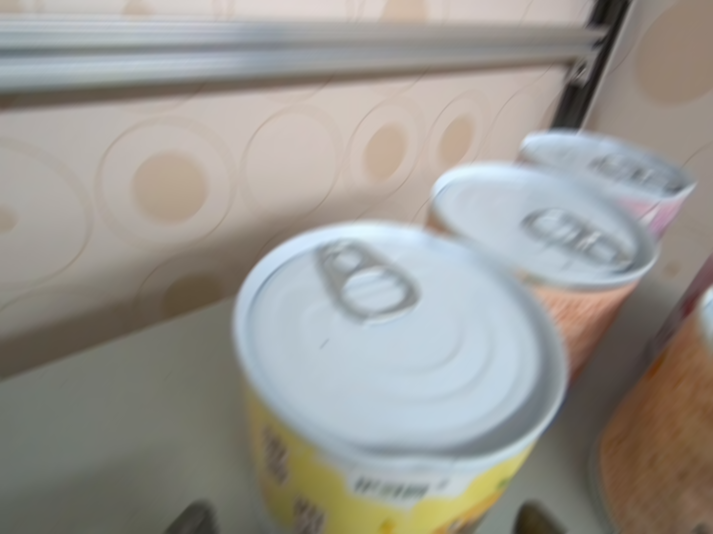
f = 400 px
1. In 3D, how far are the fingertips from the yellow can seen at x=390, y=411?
1.5 inches
